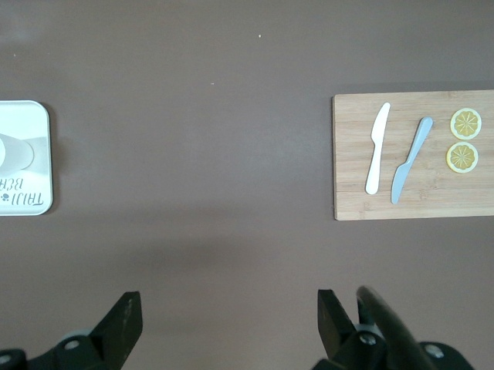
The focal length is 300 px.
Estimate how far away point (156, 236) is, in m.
0.585
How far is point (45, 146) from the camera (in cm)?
57.1
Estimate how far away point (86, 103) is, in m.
0.572
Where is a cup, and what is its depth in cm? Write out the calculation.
Location: (16, 152)
Edge pixels: (16, 139), (16, 171)
Size in the image = 171 - 139 = 32 px
Real size: about 5.9 cm
Distance = focal length * real size / size in the image = 300 * 5.9 / 32 = 55.3 cm
